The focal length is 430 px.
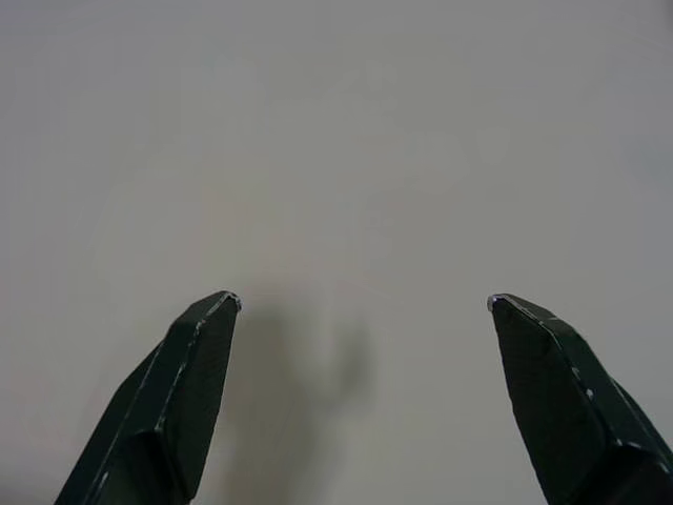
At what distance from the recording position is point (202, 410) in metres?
0.08

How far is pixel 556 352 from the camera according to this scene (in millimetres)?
79

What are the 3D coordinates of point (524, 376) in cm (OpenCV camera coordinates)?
(3.9, 2.7, 9.0)

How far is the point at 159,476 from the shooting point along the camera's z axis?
0.226ft

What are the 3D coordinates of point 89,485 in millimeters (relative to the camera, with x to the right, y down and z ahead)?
(-34, 32, 59)

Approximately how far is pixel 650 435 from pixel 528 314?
3.2 cm

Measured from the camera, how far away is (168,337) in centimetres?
8.1

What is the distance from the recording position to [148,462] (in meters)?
0.07

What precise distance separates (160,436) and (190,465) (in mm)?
14

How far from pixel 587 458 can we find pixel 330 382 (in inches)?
10.13

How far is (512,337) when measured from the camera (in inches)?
3.81

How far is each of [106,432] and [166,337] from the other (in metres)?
0.02

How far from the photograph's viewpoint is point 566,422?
74 mm

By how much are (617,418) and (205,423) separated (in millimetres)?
72

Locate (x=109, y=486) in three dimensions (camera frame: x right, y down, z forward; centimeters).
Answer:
(-3.2, 3.3, 5.9)

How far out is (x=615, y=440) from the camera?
0.208 ft

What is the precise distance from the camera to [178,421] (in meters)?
0.07
